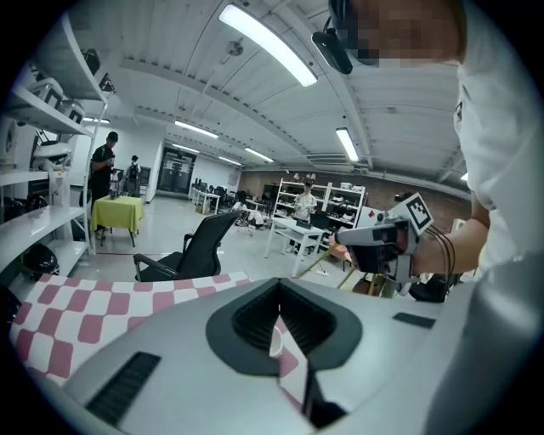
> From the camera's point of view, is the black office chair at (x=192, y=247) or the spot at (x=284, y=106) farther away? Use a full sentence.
In terms of distance to the camera, between the spot at (x=284, y=106) and the black office chair at (x=192, y=247) the larger belongs to the spot at (x=284, y=106).
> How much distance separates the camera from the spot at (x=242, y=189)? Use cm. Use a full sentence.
The distance between the lens and the spot at (x=242, y=189) is 555.7 cm.
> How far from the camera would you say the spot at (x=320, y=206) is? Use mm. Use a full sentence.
The spot at (x=320, y=206) appears at a camera distance of 4038 mm.
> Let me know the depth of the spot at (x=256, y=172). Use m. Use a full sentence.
In camera coordinates, the spot at (x=256, y=172) has a depth of 5.309 m.
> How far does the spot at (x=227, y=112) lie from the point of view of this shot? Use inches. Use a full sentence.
The spot at (x=227, y=112) sits 96.1 in from the camera.
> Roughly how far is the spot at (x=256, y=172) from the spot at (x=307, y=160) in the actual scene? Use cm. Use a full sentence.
The spot at (x=256, y=172) and the spot at (x=307, y=160) sit about 221.6 cm from each other.
